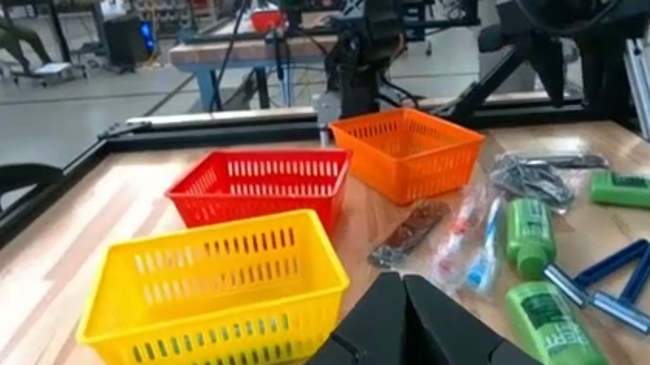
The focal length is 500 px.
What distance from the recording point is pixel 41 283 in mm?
452

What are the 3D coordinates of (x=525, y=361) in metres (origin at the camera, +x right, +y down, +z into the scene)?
(0.027, 0.024, 0.064)

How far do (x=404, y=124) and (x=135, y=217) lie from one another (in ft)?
1.130

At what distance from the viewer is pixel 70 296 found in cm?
42.9

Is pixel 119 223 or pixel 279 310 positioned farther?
pixel 119 223

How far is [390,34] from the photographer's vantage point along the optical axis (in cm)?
66.1

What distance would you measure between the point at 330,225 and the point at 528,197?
0.681 feet

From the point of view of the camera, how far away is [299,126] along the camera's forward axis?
776 millimetres

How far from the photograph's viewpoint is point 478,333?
73mm

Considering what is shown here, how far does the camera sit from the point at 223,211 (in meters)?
0.460

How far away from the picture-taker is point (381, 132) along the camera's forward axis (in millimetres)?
645

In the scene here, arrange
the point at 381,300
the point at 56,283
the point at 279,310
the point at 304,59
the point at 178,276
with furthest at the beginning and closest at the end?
1. the point at 304,59
2. the point at 56,283
3. the point at 178,276
4. the point at 279,310
5. the point at 381,300

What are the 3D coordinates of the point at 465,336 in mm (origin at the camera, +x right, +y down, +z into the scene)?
(21, 23, 72)

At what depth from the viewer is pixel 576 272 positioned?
15.22 inches

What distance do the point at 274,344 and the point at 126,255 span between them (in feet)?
0.453

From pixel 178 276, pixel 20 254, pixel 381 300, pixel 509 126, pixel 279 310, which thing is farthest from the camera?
pixel 509 126

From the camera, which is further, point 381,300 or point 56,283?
point 56,283

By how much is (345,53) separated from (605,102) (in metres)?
0.394

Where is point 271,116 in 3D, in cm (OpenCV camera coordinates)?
(-8.4, -10.4, 82.0)

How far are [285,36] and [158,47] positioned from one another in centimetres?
331.5

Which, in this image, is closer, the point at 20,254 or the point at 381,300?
the point at 381,300

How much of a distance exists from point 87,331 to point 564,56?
1.674 ft

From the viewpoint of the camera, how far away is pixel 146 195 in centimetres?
61.6
